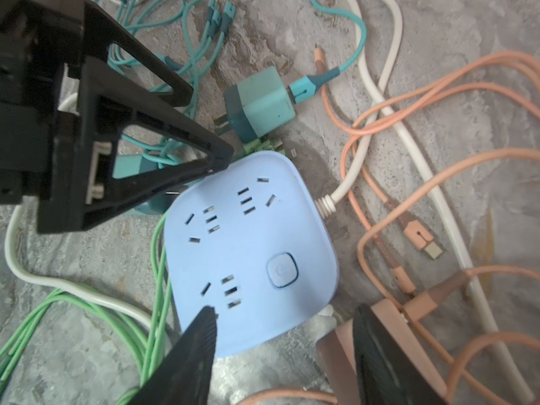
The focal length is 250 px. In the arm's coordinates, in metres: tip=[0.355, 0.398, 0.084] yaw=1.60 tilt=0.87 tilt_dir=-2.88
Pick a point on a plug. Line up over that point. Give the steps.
Plug: at (258, 103)
Going straight down, the gripper lands at: (297, 308)
Gap right in the picture ≈ -0.022 m
Gap up in the picture ≈ 0.117 m
Picture right, in the arm's axes = (cos(yaw), sin(yaw)) = (cos(1.60), sin(1.60)) = (-0.029, 1.000)
Picture up, in the arm's axes = (-sin(yaw), cos(yaw)) = (-1.000, -0.029)
Move = gap right · picture right + gap up · picture up = -0.022 · (-0.029, 1.000) + 0.117 · (-1.000, -0.029) = (-0.116, -0.025) m
Goal = tip + move = (0.355, 0.398) + (-0.116, -0.025) = (0.239, 0.373) m
Length of the move = √((-0.116)² + (-0.025)²) = 0.119 m
Lined up already (within 0.02 m)? 0.119 ≥ 0.02, so no
